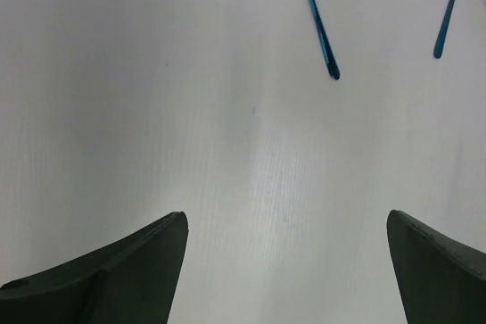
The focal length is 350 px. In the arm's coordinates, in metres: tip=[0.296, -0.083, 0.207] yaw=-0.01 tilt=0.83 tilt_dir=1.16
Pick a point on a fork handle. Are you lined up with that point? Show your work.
Fork handle: at (317, 21)
Spot straight below the gripper: (207, 170)
Gap right in the image ≈ 0.110 m
Gap up in the image ≈ 0.141 m
Image right, in the arm's axes = (cos(yaw), sin(yaw)) = (cos(-0.01), sin(-0.01)) = (1.000, -0.010)
Image up, in the arm's axes = (-sin(yaw), cos(yaw)) = (0.010, 1.000)
Move = gap right · image right + gap up · image up = 0.110 · (1.000, -0.010) + 0.141 · (0.010, 1.000) = (0.111, 0.140) m
New position = tip + move = (0.296, -0.083) + (0.111, 0.140) = (0.407, 0.057) m
Length of the move = √(0.111² + 0.140²) = 0.179 m
Lined up (within 0.02 m)? 0.179 ≥ 0.02, so no
